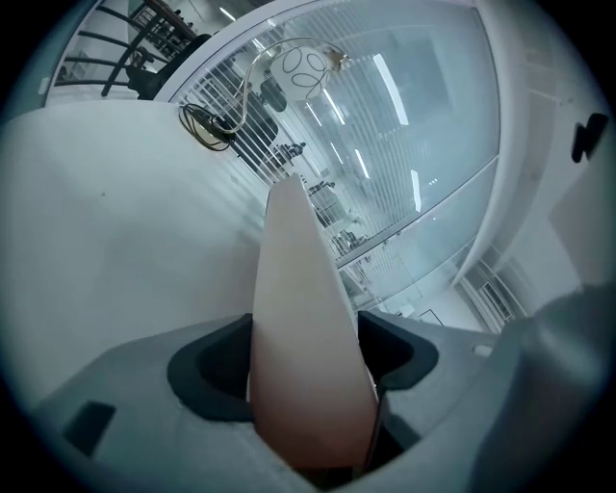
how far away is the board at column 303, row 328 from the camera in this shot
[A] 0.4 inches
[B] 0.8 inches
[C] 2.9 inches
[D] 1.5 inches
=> [C] 2.9 inches
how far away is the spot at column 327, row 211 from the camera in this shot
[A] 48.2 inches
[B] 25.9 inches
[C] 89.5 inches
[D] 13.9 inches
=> [B] 25.9 inches
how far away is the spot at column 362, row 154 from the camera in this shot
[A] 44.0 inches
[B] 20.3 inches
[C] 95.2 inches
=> [B] 20.3 inches
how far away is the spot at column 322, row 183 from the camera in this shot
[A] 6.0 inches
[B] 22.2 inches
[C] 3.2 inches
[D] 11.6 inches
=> [B] 22.2 inches
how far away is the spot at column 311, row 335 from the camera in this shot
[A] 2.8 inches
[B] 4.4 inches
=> [A] 2.8 inches
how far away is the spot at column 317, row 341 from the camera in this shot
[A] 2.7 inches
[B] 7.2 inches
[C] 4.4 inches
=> [A] 2.7 inches
